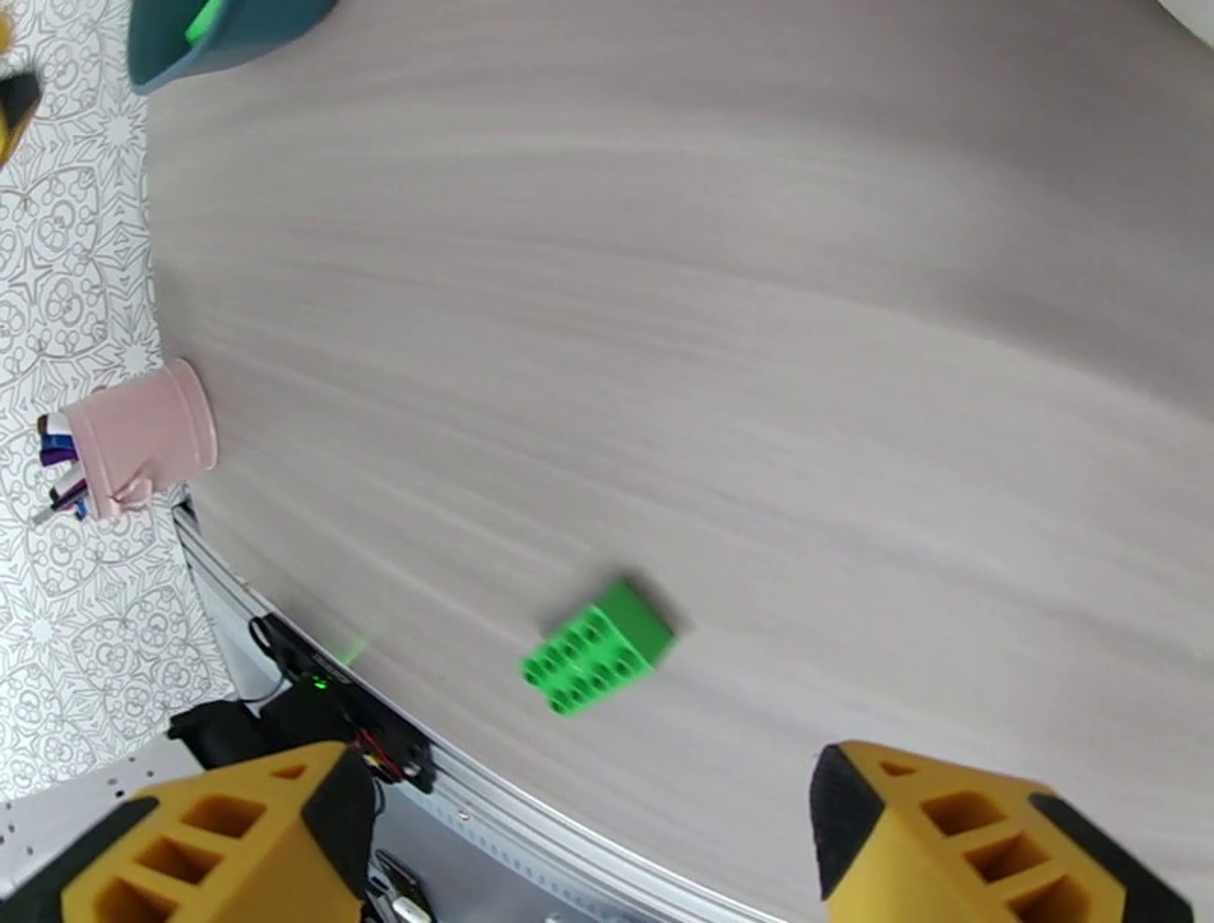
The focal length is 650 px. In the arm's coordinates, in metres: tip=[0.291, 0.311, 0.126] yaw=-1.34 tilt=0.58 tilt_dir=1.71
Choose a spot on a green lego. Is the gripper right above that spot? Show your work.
Green lego: pixel (616, 639)
Going straight down, the gripper lands at: (825, 500)
Error right in the image ≈ -0.060 m
Error up in the image ≈ -0.063 m
Image right, in the arm's axes = (cos(yaw), sin(yaw)) = (cos(-1.34), sin(-1.34)) = (0.229, -0.973)
Image up, in the arm's axes = (-sin(yaw), cos(yaw)) = (0.973, 0.229)
Move = error right · image right + error up · image up = -0.060 · (0.229, -0.973) + (-0.063) · (0.973, 0.229) = (-0.075, 0.044) m
New position = tip + move = (0.291, 0.311) + (-0.075, 0.044) = (0.216, 0.355) m
Distance to move = √((-0.075)² + 0.044²) = 0.087 m
Lined up (within 0.02 m)? 0.087 ≥ 0.02, so no
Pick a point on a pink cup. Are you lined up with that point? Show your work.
Pink cup: pixel (144, 430)
Going straight down, the gripper lands at: (825, 500)
Error right in the image ≈ -0.418 m
Error up in the image ≈ -0.037 m (as if seen from straight overhead; perspective puts the point's pixel above the landing spot)
Image right, in the arm's axes = (cos(yaw), sin(yaw)) = (cos(-1.34), sin(-1.34)) = (0.229, -0.973)
Image up, in the arm's axes = (-sin(yaw), cos(yaw)) = (0.973, 0.229)
Move = error right · image right + error up · image up = -0.418 · (0.229, -0.973) + (-0.037) · (0.973, 0.229) = (-0.132, 0.398) m
New position = tip + move = (0.291, 0.311) + (-0.132, 0.398) = (0.159, 0.709) m
Distance to move = √((-0.132)² + 0.398²) = 0.419 m
Lined up (within 0.02 m)? 0.419 ≥ 0.02, so no
